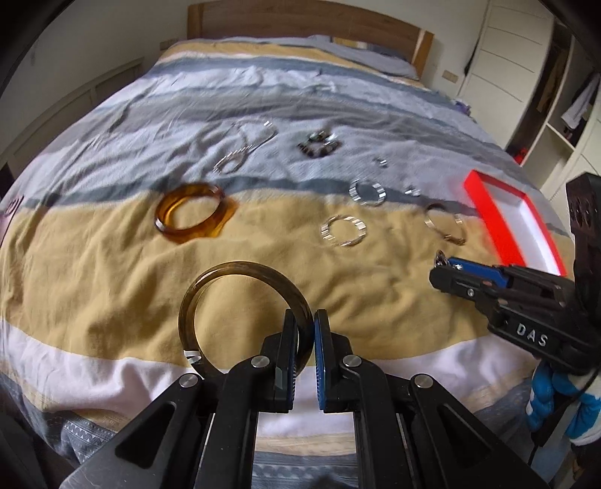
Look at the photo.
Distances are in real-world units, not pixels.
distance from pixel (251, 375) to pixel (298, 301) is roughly 4.6 cm
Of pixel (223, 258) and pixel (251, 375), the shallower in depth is pixel (251, 375).
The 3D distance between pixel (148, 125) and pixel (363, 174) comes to 39.7 cm.
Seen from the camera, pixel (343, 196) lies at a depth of 24.7 cm.
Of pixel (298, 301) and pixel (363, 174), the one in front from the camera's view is pixel (298, 301).
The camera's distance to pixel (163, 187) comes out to 21.6 cm.
